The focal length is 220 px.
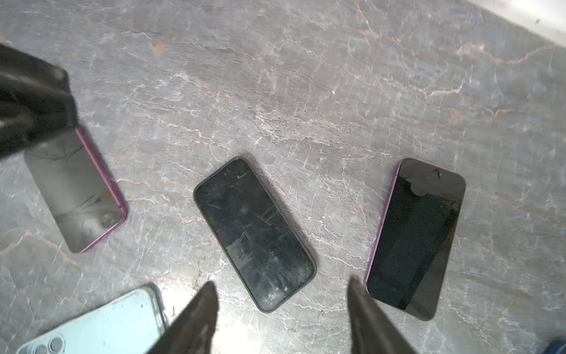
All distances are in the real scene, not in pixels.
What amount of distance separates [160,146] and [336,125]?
218mm

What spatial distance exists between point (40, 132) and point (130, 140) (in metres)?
0.209

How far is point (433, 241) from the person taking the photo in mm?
234

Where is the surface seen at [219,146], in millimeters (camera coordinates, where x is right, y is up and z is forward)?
(-77, 35, 268)

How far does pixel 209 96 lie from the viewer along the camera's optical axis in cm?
27.8

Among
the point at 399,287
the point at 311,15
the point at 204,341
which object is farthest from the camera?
the point at 311,15

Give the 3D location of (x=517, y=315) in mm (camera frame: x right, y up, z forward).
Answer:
(234, -129, 228)

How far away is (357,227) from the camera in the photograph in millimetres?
247

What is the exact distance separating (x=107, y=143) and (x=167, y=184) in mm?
97

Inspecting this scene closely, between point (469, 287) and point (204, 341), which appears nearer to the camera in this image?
point (204, 341)

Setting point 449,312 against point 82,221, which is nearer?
point 449,312

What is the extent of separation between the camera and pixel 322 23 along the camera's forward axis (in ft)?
0.939

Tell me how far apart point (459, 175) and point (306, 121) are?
0.571 ft

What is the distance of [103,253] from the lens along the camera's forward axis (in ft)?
0.838

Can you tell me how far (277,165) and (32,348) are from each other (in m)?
0.326

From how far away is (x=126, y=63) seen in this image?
0.956ft

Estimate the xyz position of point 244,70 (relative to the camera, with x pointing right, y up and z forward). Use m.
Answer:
(-0.049, 0.129, 0.281)

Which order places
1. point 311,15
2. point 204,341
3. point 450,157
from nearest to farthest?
point 204,341
point 450,157
point 311,15

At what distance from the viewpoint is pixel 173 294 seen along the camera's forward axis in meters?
0.246

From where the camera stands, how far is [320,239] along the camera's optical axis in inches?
9.73

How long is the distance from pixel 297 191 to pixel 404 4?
0.891ft

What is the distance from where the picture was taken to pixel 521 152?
0.251 metres

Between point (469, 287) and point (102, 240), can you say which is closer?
point (469, 287)
